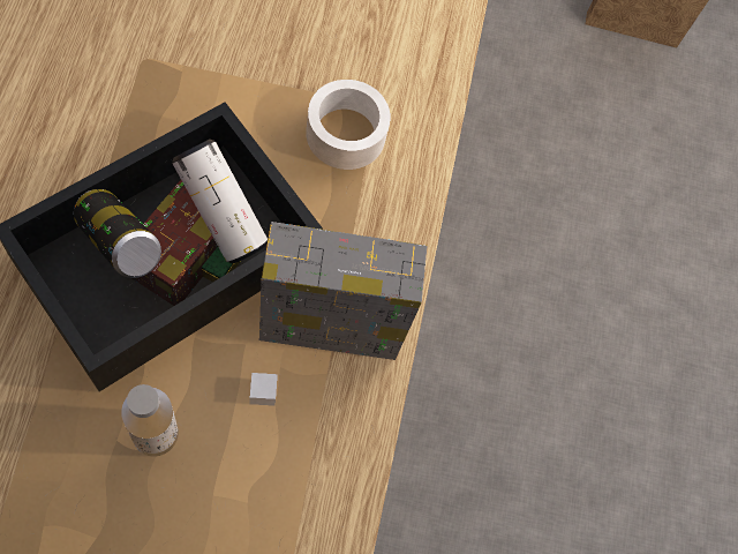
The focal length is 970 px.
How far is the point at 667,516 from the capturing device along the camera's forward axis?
76.82 inches

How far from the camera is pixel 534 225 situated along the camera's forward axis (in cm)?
217.3

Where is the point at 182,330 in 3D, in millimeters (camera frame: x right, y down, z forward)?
(-209, 60, 1091)

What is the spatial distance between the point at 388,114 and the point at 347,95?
62 millimetres

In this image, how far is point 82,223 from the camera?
3.495 ft

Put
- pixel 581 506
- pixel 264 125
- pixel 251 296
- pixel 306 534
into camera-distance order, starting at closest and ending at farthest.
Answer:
pixel 306 534, pixel 251 296, pixel 264 125, pixel 581 506

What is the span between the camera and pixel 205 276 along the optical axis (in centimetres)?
113.8

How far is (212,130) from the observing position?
45.95 inches

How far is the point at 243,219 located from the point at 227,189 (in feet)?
0.12

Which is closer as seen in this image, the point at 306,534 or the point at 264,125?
the point at 306,534

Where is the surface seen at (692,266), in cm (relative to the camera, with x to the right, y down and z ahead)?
(73.1, -2.5, 218.0)

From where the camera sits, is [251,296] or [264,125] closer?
[251,296]

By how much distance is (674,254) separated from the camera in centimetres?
218.6

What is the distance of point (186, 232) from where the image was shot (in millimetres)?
1092

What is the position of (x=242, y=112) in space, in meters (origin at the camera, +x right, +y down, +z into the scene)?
(-0.161, -0.210, 1.241)

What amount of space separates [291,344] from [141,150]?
0.28 m

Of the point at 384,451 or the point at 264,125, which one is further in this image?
the point at 264,125

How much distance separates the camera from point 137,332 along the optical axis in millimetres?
1036

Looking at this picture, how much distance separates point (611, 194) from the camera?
2228 mm

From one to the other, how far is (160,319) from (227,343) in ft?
0.34

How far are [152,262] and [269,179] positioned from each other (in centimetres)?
18.5

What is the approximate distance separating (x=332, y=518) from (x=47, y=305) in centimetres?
38.3

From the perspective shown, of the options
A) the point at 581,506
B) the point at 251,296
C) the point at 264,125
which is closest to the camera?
the point at 251,296
